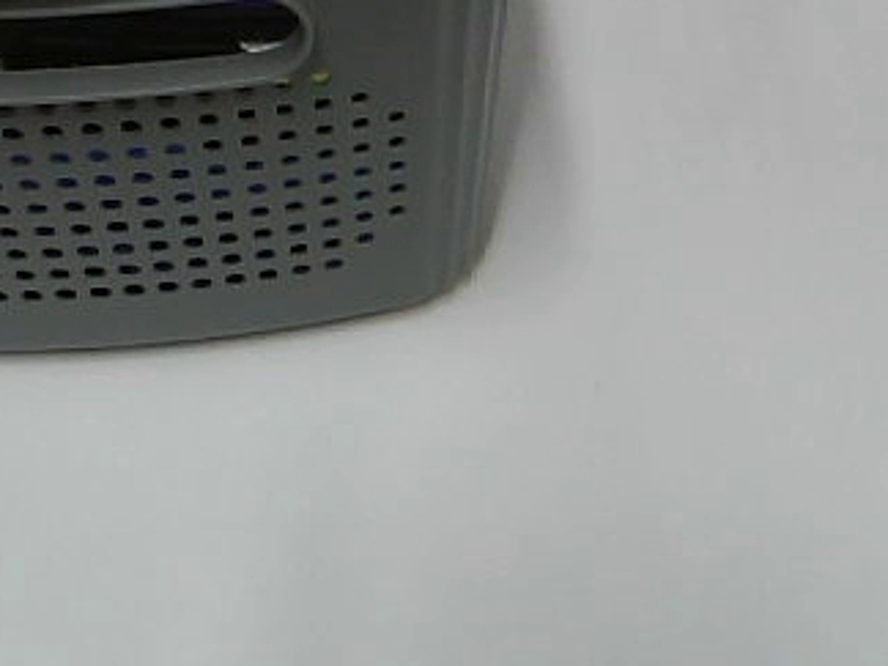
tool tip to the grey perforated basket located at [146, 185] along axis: 25.5 centimeters
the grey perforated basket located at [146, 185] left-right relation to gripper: left
